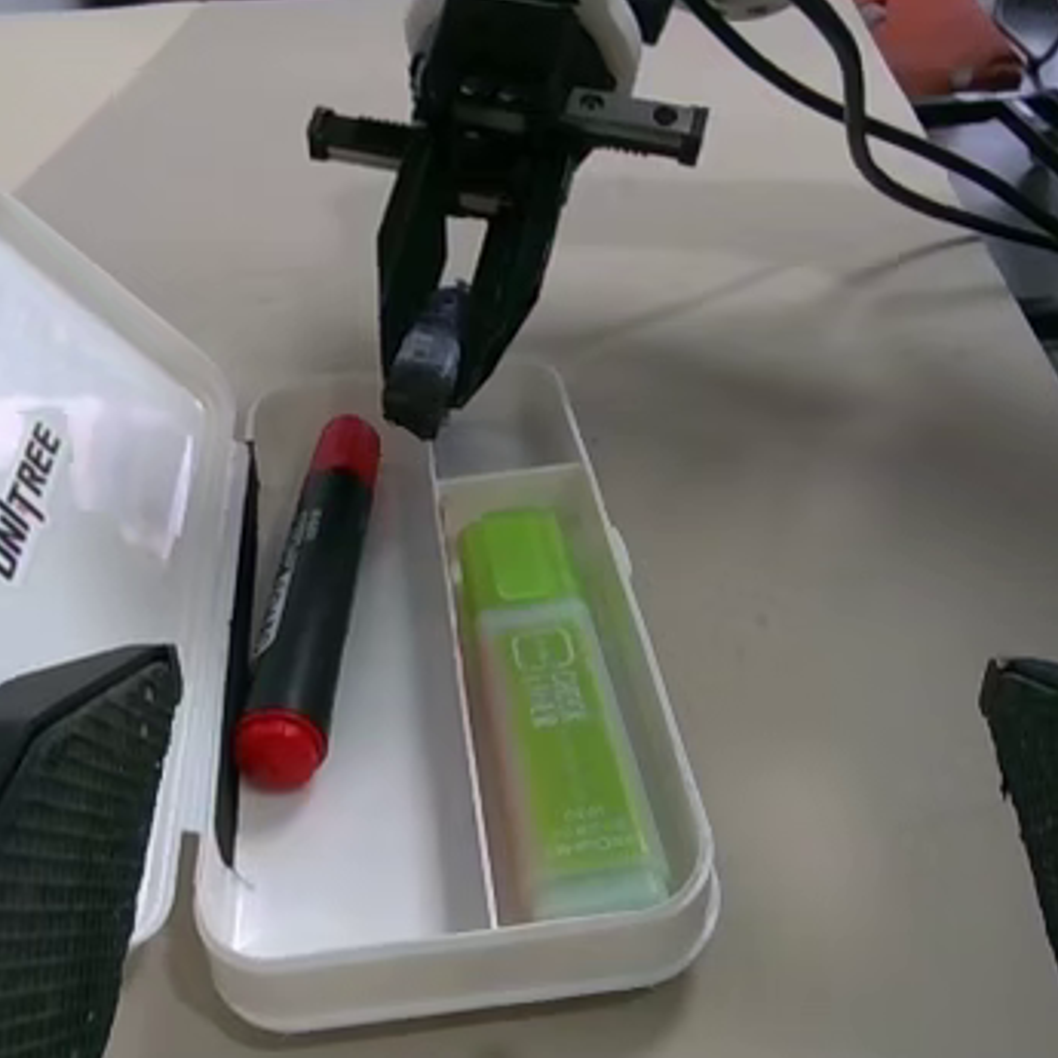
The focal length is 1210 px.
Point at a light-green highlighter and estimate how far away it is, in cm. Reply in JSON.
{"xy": [559, 697], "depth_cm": 23.1}
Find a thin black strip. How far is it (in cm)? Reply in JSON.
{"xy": [237, 627], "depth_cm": 26.3}
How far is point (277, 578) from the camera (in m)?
0.262
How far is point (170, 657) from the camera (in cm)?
10.5
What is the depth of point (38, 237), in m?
0.289
